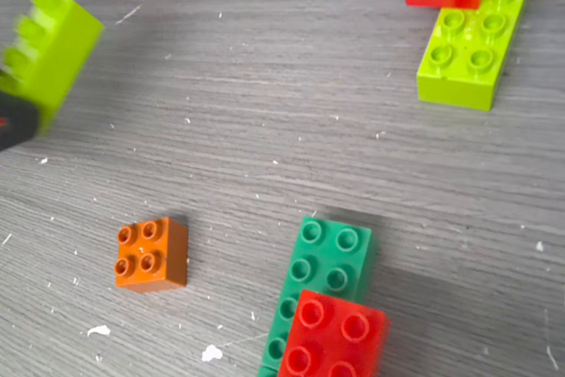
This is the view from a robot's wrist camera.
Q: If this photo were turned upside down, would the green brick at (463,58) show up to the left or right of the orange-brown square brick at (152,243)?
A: left
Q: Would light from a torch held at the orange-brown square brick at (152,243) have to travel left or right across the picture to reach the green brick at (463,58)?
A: right
